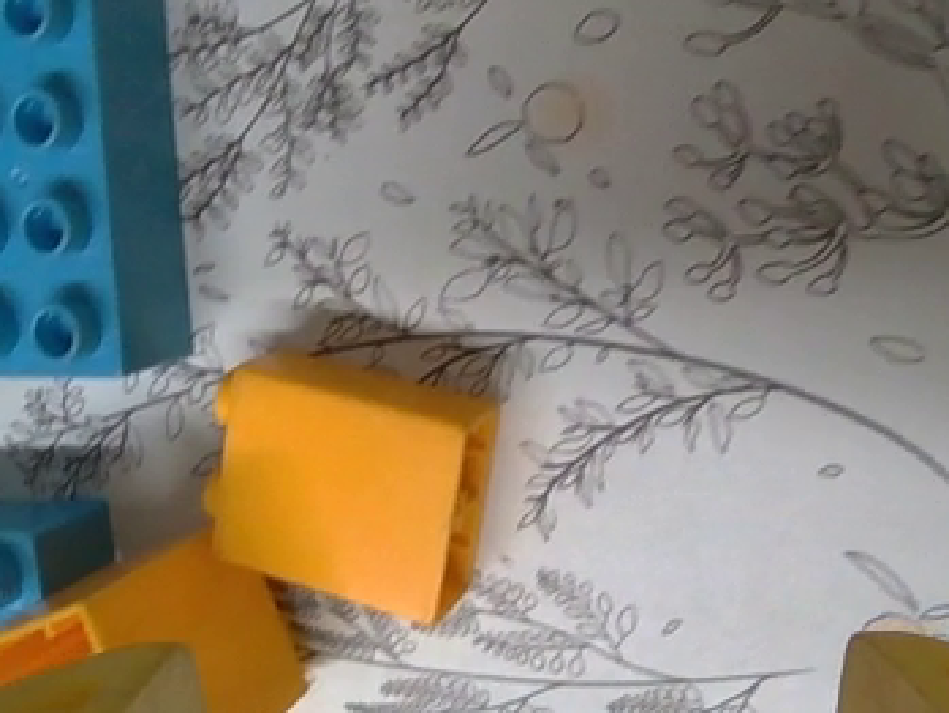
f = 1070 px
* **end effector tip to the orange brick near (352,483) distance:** 2.7 in
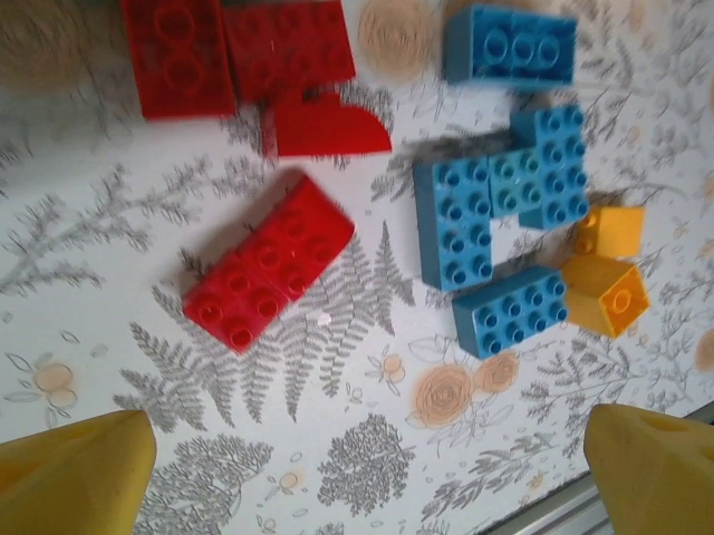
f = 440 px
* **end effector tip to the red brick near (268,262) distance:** 4.0 in
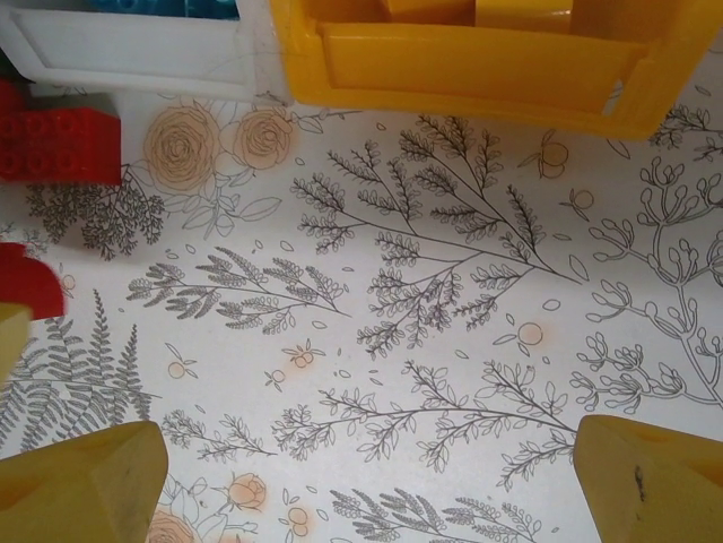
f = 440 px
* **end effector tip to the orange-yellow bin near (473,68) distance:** 4.4 in
